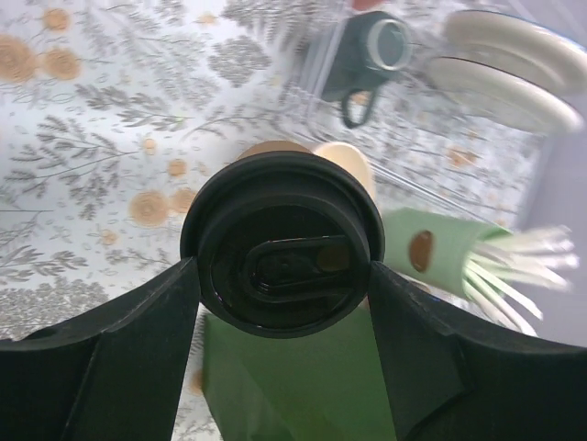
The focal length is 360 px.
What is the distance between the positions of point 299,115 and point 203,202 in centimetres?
35.0

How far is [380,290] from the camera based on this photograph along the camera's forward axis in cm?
12.8

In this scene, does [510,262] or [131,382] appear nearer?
[131,382]

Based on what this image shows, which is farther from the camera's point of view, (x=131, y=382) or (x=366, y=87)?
(x=366, y=87)

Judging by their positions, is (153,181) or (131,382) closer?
(131,382)

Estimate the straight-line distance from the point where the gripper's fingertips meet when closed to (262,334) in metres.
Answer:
0.032

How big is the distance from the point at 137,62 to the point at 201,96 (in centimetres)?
7.2

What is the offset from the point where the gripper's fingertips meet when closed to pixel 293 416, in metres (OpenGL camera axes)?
(0.007, -0.128, -0.122)

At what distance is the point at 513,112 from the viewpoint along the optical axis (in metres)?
0.445

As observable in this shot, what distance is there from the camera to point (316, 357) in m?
0.339

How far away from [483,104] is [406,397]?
489mm

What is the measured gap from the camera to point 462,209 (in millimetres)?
645

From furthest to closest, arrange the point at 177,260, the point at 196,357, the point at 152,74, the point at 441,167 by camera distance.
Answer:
the point at 441,167, the point at 196,357, the point at 177,260, the point at 152,74

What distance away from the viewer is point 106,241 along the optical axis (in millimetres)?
386

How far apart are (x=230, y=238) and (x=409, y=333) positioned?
7.4 centimetres

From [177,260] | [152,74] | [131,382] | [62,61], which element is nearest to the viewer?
[131,382]

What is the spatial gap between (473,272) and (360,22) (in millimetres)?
350

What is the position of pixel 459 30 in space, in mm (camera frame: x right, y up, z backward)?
(217, 241, -444)

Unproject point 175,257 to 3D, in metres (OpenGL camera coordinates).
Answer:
(-0.131, -0.040, -0.424)

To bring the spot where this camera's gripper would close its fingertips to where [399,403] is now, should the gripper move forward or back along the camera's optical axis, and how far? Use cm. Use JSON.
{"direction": "back", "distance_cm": 4.4}

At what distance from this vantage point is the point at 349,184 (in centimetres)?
14.4

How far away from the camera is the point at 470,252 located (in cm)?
43.2

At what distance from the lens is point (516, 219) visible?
73.0 centimetres

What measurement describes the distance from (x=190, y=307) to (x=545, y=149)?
84.6 cm

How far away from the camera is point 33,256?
0.357 m

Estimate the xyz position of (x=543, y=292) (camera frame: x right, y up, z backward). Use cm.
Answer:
(53.1, -14.2, -73.4)

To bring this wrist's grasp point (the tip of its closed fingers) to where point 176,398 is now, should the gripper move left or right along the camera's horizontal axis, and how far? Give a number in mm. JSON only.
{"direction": "left", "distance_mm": 35}
